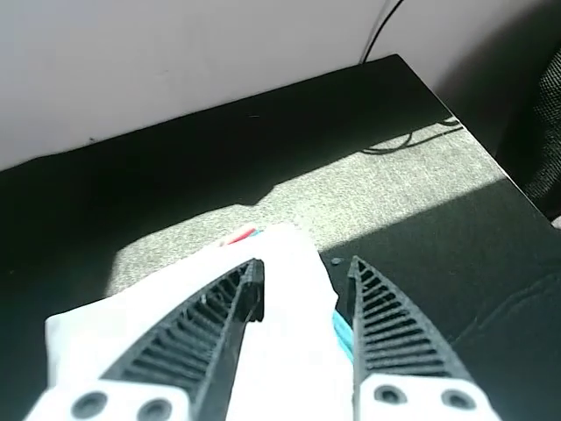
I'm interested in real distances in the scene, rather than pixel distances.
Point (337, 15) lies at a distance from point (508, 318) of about 31.2 centimetres.
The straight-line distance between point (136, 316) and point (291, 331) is 11.5 centimetres.
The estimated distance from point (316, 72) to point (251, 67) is 8.0 centimetres.
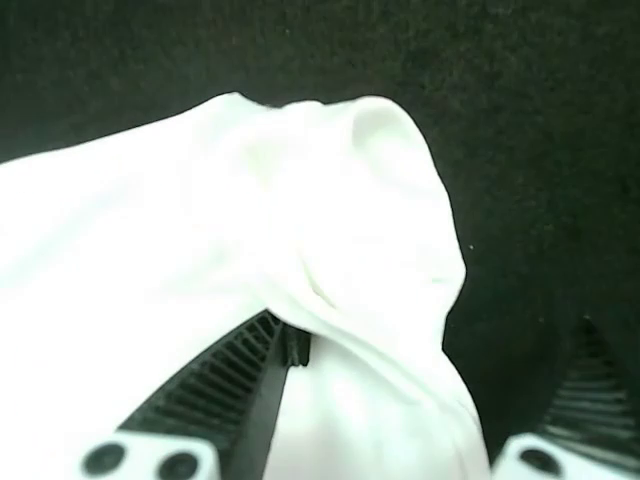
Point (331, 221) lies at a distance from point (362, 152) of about 2.1 centimetres.
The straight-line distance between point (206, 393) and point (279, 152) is 6.3 centimetres.
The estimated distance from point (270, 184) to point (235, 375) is 5.0 centimetres.
